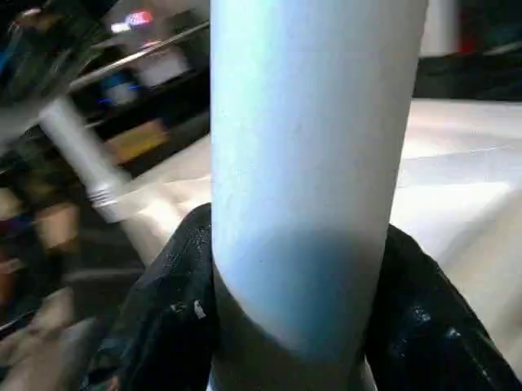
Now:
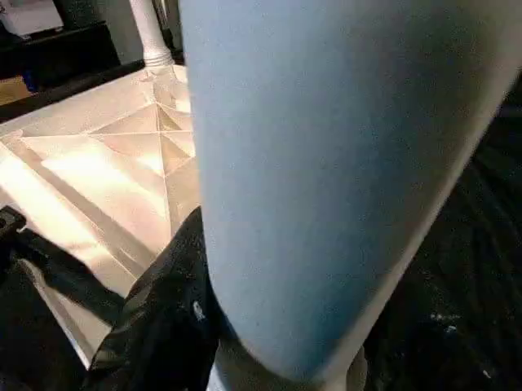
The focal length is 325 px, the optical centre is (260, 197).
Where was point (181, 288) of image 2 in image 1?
on the gripper
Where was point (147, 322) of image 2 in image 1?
on the gripper
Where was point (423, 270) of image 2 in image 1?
on the gripper
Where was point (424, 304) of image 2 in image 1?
on the gripper
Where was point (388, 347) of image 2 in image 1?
on the gripper
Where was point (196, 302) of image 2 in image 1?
on the gripper
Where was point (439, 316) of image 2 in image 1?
on the gripper
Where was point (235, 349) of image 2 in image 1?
on the gripper
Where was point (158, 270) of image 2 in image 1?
on the gripper
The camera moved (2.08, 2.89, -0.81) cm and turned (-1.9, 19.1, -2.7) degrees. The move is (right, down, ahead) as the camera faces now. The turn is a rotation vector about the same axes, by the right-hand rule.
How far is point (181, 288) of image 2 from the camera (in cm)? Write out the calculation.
Match in image 1: it moves with the camera, so can't triangulate
Estimated depth ~ 6.8 cm
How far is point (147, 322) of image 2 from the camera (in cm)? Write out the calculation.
Match in image 1: it moves with the camera, so can't triangulate
Estimated depth ~ 6.0 cm
